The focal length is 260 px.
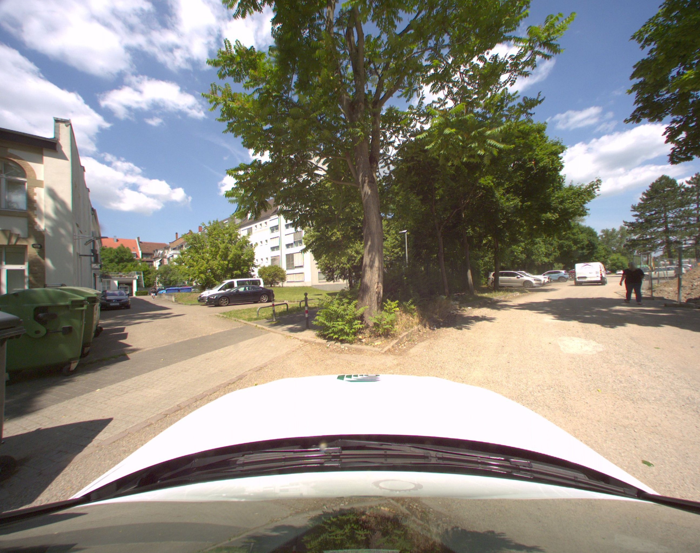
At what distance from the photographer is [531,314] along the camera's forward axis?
8.68 metres

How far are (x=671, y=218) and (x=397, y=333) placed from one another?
68.4m

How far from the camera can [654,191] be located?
155 feet

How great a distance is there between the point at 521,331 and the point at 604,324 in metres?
2.28

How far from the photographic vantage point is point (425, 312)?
803 centimetres

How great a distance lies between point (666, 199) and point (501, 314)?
61.8 meters

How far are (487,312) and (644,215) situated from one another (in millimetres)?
60503

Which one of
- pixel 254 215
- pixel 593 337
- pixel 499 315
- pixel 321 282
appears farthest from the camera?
pixel 321 282

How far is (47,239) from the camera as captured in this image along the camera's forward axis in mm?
11127

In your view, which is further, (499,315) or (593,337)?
(499,315)

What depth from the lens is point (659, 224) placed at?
45.2 metres

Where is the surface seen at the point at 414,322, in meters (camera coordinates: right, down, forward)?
(1.52, 1.21, 6.74)

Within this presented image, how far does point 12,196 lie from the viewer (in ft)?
36.2

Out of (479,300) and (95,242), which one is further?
(95,242)

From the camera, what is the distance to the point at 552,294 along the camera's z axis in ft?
50.6

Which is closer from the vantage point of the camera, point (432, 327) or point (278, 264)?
point (432, 327)

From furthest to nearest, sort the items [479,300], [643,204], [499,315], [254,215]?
1. [643,204]
2. [479,300]
3. [499,315]
4. [254,215]

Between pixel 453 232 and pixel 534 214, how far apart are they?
445cm

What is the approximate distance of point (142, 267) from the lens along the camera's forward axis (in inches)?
2639

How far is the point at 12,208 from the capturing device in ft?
36.0

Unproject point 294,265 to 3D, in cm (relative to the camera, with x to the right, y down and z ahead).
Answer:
(-932, -146, 4013)

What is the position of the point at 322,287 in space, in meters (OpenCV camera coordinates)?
(-4.77, 1.86, 38.75)

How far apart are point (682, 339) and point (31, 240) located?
20.8m
